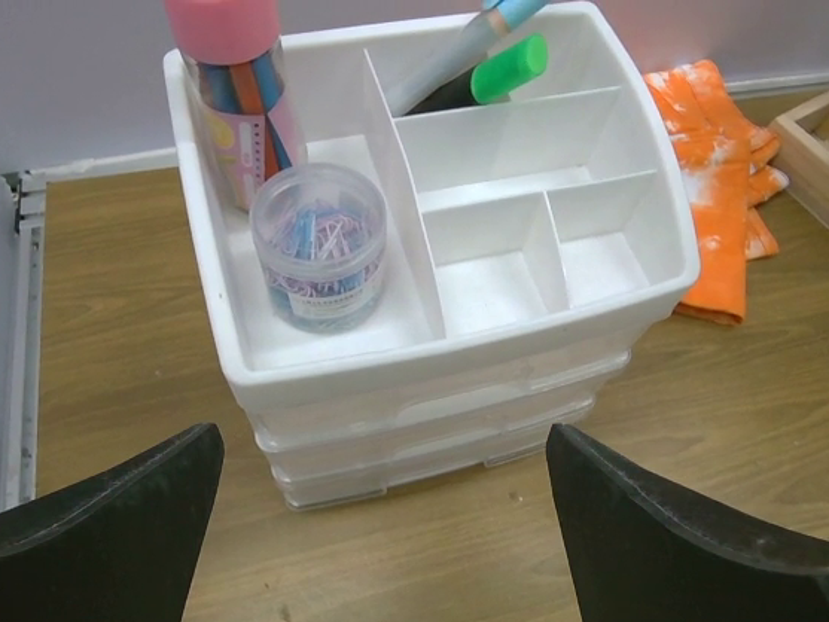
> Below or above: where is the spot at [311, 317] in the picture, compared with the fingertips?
Above
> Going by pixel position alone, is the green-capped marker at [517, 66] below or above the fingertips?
Above
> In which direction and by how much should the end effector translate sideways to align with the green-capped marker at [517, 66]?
Right 0.057 meters
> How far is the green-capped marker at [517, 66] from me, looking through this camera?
Roughly 0.267 meters
